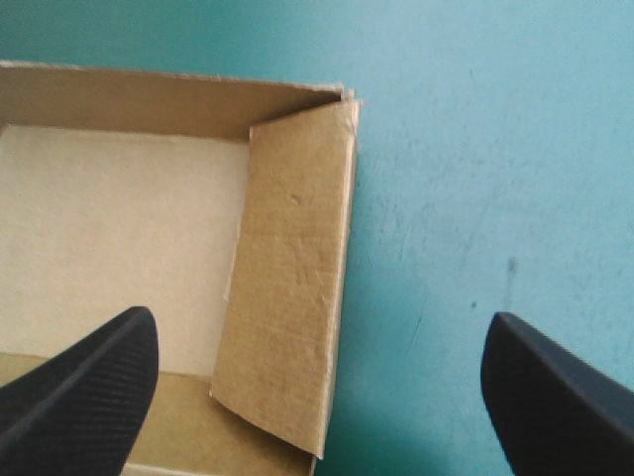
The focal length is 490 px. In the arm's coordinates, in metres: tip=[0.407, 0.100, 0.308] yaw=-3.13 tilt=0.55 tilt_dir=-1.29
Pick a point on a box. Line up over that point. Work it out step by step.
Box: at (188, 197)
Where the gripper would land: (366, 314)
Error right in the picture ~ -0.132 m
Error up in the picture ~ 0.084 m
Picture right, in the arm's axes = (cos(yaw), sin(yaw)) = (cos(-3.13), sin(-3.13)) = (-1.000, -0.012)
Picture up, in the arm's axes = (-sin(yaw), cos(yaw)) = (0.012, -1.000)
Move = error right * picture right + error up * picture up = -0.132 * (-1.000, -0.012) + 0.084 * (0.012, -1.000) = (0.133, -0.082) m
New position = tip + move = (0.407, 0.100) + (0.133, -0.082) = (0.540, 0.018) m
Length of the move = sqrt(0.133**2 + (-0.082)**2) = 0.156 m
Lined up already (within 0.02 m)? 0.156 >= 0.02, so no
